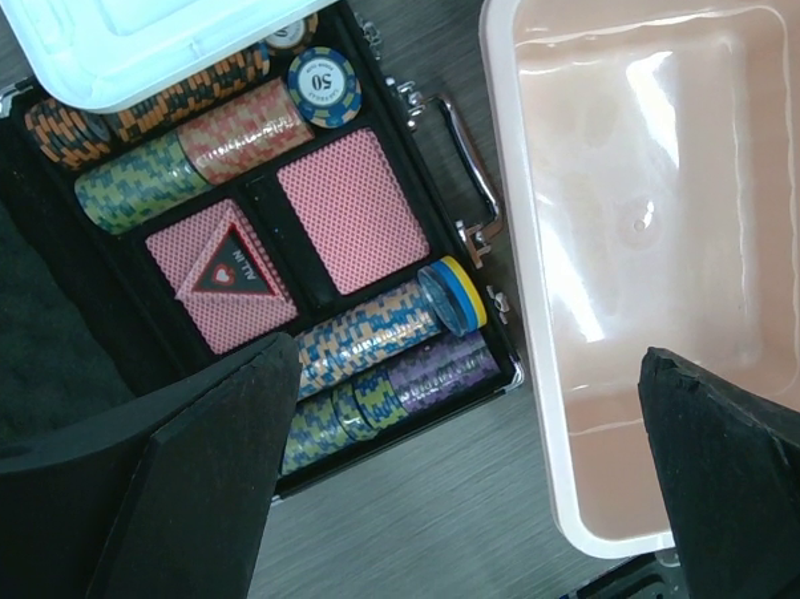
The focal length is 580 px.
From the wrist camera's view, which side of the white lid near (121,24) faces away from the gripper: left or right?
left
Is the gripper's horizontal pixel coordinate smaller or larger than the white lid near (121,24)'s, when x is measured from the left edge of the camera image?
larger
